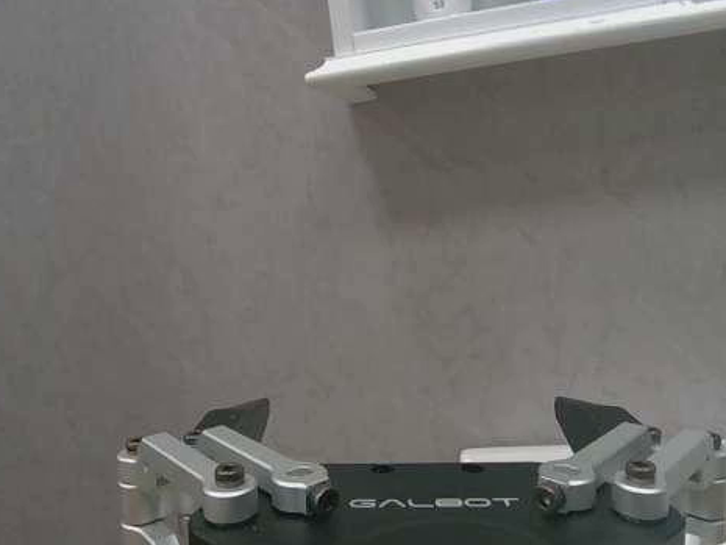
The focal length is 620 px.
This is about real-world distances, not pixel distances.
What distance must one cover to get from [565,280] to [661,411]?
0.517 ft

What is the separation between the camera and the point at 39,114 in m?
0.697

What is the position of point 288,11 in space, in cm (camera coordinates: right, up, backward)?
(-7.5, 26.0, -61.3)

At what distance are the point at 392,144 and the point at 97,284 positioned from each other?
0.378 meters

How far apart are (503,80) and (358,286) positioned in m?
0.247

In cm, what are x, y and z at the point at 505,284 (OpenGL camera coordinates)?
(14.0, -1.2, -60.2)

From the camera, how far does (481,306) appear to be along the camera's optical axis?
24.05 inches

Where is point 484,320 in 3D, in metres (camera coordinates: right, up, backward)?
(0.121, -0.048, -0.612)

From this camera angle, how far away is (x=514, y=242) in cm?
59.3

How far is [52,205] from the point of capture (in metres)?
0.711

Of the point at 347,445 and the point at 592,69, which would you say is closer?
the point at 592,69

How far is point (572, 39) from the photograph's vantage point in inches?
17.70

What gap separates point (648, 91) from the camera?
21.40 inches

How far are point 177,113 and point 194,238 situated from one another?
5.28 inches

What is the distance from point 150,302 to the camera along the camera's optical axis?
70.1 centimetres

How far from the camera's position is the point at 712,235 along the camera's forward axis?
55.0 cm

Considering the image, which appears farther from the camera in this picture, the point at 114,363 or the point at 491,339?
the point at 114,363

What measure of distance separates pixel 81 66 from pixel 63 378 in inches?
14.28

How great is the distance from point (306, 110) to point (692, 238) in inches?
15.34

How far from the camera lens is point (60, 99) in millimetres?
688

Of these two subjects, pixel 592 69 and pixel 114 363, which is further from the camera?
pixel 114 363
